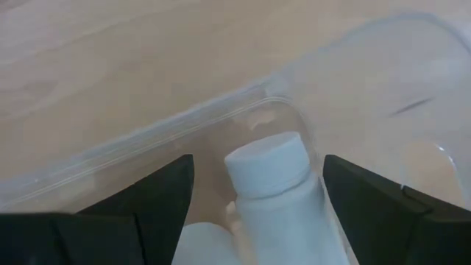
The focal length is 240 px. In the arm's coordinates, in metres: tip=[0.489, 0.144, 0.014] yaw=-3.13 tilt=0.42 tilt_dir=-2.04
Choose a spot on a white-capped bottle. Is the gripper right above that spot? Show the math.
White-capped bottle: pixel (268, 183)
Spot straight below the gripper: (259, 171)
Error right in the image ~ 0.003 m
Error up in the image ~ -0.005 m
Image right, in the arm's axes = (cos(yaw), sin(yaw)) = (cos(-3.13), sin(-3.13)) = (-1.000, -0.012)
Image up, in the arm's axes = (-sin(yaw), cos(yaw)) = (0.012, -1.000)
Move = error right * image right + error up * image up = 0.003 * (-1.000, -0.012) + (-0.005) * (0.012, -1.000) = (-0.003, 0.005) m
New position = tip + move = (0.489, 0.144) + (-0.003, 0.005) = (0.486, 0.149) m
Length of the move = sqrt((-0.003)**2 + 0.005**2) = 0.006 m
Lined up (within 0.02 m)? 0.006 < 0.02, so yes
